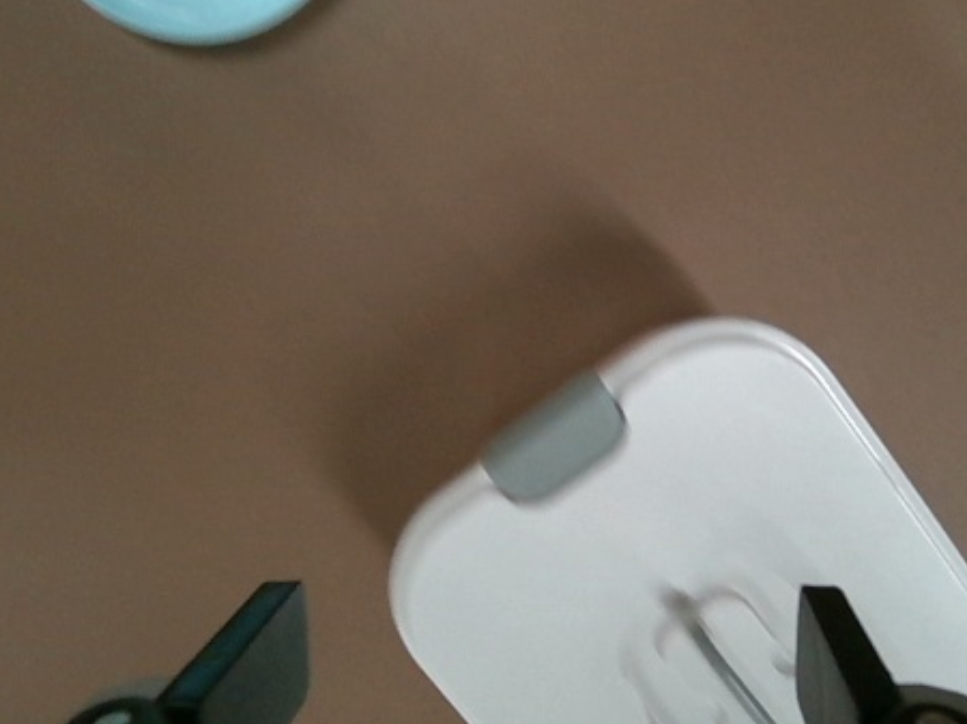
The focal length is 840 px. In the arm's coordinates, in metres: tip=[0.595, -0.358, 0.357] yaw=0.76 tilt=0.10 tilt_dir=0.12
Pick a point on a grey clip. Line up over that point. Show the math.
Grey clip: pixel (553, 439)
Going straight down, the gripper lands at: (543, 332)
Offset right in the image ≈ 0.003 m
Offset up in the image ≈ -0.022 m
Image right, in the arm's axes = (cos(yaw), sin(yaw)) = (cos(0.76), sin(0.76)) = (0.725, 0.689)
Image up, in the arm's axes = (-sin(yaw), cos(yaw)) = (-0.689, 0.725)
Move = offset right × image right + offset up × image up = 0.003 × (0.725, 0.689) + (-0.022) × (-0.689, 0.725) = (0.017, -0.014) m
Goal = tip + move = (0.595, -0.358) + (0.017, -0.014) = (0.612, -0.372) m
Length of the move = √(0.017² + (-0.014)²) = 0.022 m
Already lined up (within 0.02 m)? 0.022 ≥ 0.02, so no
